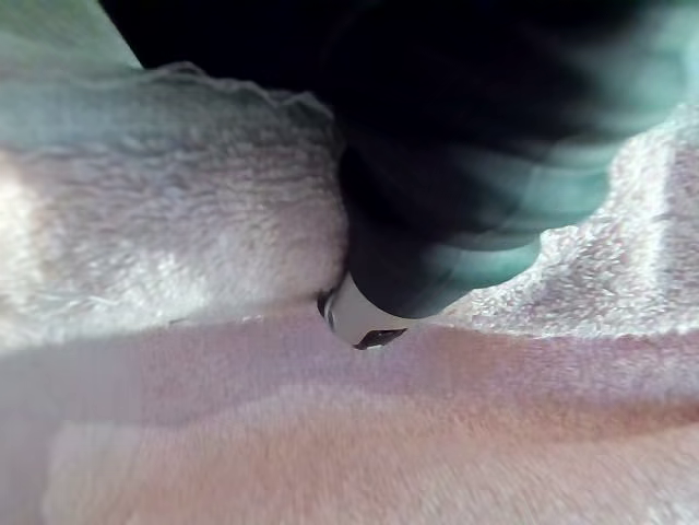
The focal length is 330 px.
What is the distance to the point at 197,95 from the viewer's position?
0.061m

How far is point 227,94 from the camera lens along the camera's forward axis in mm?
62

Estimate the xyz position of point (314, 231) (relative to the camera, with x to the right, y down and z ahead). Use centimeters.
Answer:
(-1.4, -1.3, 10.2)

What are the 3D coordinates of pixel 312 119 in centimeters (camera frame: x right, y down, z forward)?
(-1.0, -3.4, 7.4)

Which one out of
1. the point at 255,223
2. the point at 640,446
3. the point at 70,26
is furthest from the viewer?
the point at 640,446

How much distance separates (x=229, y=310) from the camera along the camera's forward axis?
0.322 ft

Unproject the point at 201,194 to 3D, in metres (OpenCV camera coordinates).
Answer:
(-0.032, -0.016, 0.068)

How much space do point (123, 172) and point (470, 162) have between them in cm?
6.6

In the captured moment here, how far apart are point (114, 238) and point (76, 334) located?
0.262ft

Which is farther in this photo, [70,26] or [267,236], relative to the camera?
[267,236]

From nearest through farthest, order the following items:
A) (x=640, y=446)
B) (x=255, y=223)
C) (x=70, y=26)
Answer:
1. (x=70, y=26)
2. (x=255, y=223)
3. (x=640, y=446)

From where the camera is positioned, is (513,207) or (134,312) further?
(134,312)

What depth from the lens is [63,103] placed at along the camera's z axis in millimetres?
57

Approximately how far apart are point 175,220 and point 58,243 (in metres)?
0.029

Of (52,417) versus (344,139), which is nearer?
(344,139)

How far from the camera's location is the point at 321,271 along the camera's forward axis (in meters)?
0.102

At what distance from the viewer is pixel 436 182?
2.94 inches

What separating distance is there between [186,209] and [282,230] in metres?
0.034

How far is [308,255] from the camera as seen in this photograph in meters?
0.102

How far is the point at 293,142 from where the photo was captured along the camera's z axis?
78mm

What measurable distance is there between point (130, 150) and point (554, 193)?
0.079 meters

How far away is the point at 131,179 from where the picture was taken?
0.062m
